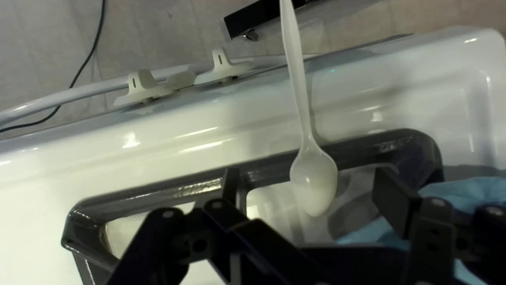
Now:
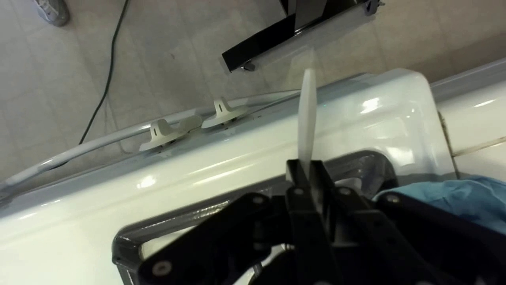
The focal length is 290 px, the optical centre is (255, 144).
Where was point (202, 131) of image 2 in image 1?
[194, 89]
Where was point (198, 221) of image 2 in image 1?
[179, 200]
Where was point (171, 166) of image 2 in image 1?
[150, 125]
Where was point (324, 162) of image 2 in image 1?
[348, 140]
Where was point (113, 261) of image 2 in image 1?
[62, 244]
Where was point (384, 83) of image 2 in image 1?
[446, 39]
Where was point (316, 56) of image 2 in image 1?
[324, 32]
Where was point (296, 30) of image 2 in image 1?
[307, 0]
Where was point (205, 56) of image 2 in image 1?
[205, 19]
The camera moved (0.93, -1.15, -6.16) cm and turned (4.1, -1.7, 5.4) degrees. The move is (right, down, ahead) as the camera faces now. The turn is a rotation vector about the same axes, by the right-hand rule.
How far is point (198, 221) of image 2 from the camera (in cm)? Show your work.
In image 1: (179, 200)
Lens distortion: small
Corrected for the turn = (179, 200) rotated by (-4.1, 1.7, -5.4) degrees = (194, 228)
Shift in y = 228 - 221 = 7 px, too small to triangulate
Depth by eye ≈ 26.4 cm
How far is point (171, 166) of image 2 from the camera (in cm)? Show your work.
In image 1: (150, 125)
Lens distortion: small
Corrected for the turn = (150, 125) rotated by (-4.1, 1.7, -5.4) degrees = (159, 155)
Shift in x = 159 - 171 = -12 px
Pixels from centre = 159 - 255 = -96 px
Depth = (focal length · move right - pixels from centre · move ahead) / shift = (290 · 0.93 - (-96) · (-6.16)) / (-12) = (269.7 - 591.36) / (-12) = -321.66 / (-12) = 26.8 cm
